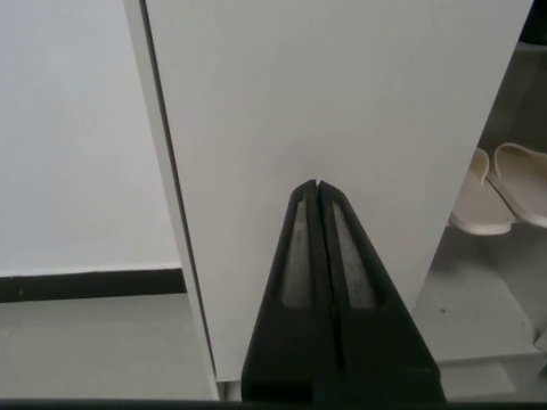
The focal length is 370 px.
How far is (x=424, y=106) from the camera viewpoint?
0.902ft

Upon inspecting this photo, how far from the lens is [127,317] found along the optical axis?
771mm

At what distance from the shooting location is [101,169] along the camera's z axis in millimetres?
627

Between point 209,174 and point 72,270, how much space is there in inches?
24.04

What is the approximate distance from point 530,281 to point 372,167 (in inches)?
18.45

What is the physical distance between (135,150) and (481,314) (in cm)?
63.1

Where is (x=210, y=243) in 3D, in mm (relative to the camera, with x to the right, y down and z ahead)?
(-56, 34, 337)

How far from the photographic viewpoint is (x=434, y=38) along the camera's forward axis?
244mm

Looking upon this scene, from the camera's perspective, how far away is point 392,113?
0.905ft

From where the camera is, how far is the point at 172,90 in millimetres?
247

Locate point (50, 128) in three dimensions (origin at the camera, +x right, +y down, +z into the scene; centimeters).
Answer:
(-33.7, -11.6, 58.0)

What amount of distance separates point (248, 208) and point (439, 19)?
0.19 metres

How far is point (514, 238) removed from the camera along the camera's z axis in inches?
24.80

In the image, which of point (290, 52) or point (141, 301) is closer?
point (290, 52)

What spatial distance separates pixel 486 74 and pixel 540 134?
1.311 feet

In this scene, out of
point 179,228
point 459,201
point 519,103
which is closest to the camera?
point 179,228

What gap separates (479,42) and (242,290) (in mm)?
294

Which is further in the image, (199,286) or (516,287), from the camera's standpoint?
(516,287)

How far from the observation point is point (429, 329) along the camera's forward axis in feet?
1.94

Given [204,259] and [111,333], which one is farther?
[111,333]

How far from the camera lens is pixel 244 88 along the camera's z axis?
25.2 centimetres

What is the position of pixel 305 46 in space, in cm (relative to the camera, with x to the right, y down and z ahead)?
(2.1, -10.1, 23.9)

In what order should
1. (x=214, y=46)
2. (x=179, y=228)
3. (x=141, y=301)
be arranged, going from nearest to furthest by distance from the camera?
(x=214, y=46) < (x=179, y=228) < (x=141, y=301)
